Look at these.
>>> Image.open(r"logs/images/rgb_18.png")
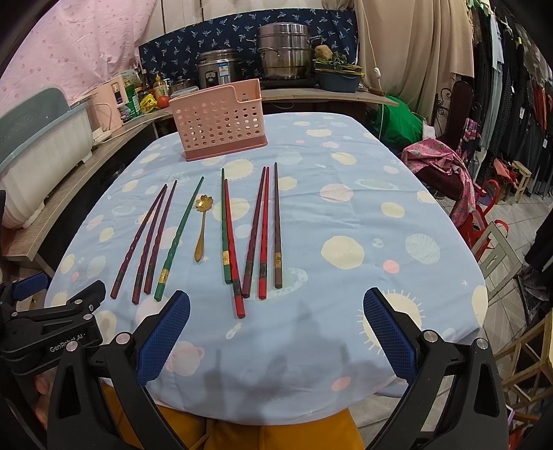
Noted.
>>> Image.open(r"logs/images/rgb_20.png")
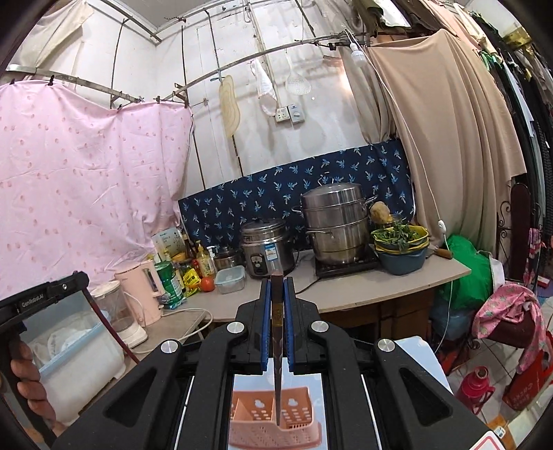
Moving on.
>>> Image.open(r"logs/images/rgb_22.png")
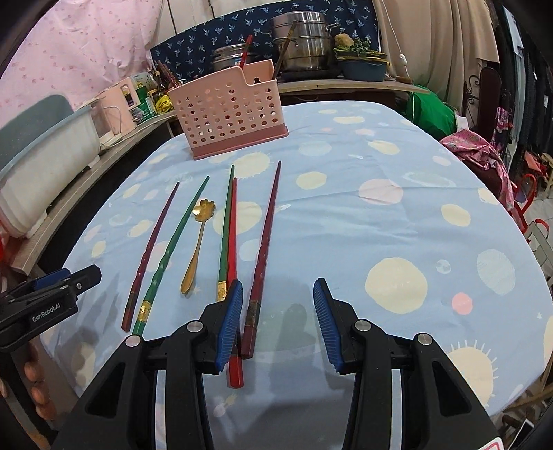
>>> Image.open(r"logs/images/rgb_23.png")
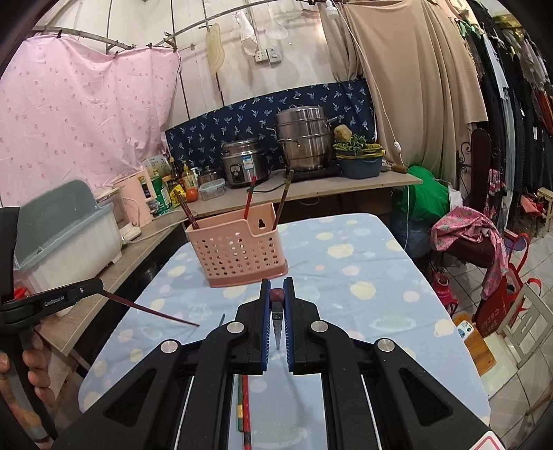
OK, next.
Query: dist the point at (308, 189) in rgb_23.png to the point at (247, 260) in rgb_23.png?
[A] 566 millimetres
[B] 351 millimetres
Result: A
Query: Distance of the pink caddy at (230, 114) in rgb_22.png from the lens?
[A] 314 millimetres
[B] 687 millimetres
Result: A
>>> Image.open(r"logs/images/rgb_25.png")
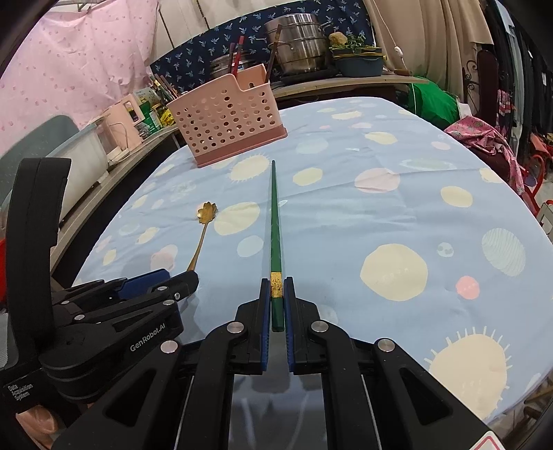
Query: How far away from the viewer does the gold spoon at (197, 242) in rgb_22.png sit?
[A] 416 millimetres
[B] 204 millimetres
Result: B
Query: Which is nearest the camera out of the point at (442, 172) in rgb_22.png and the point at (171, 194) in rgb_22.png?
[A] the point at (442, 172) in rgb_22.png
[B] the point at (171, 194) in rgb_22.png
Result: A
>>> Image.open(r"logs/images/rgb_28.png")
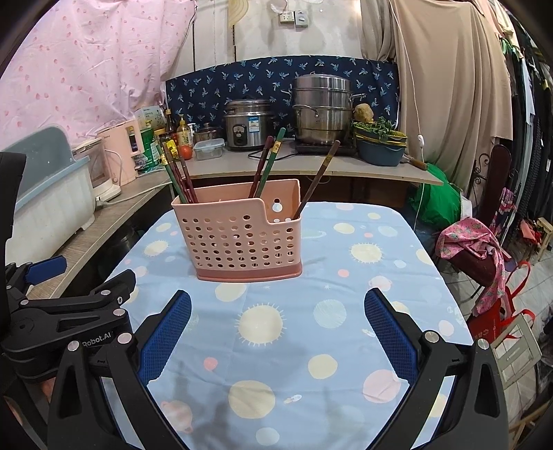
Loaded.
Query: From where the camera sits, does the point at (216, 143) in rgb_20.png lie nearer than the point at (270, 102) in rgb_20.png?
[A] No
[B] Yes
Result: A
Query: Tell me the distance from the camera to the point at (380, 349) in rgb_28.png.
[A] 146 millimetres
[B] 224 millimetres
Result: B
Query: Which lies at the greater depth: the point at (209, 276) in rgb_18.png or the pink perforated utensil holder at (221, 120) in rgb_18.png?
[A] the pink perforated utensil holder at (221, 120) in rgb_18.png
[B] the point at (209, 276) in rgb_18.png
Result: A
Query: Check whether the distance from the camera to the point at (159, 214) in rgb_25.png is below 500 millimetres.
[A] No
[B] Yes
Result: B
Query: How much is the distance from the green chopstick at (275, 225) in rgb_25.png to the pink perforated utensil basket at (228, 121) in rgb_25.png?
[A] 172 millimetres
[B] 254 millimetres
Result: B
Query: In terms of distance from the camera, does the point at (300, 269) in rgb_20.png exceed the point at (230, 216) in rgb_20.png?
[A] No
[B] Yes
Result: A
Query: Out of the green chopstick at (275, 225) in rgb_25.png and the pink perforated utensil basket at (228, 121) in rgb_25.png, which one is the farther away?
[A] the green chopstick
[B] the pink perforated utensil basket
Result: B
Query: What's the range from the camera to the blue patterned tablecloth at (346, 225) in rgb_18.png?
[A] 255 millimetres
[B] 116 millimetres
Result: A
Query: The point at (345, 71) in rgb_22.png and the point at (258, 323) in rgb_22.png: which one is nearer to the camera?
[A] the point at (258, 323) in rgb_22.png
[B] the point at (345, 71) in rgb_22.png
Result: A
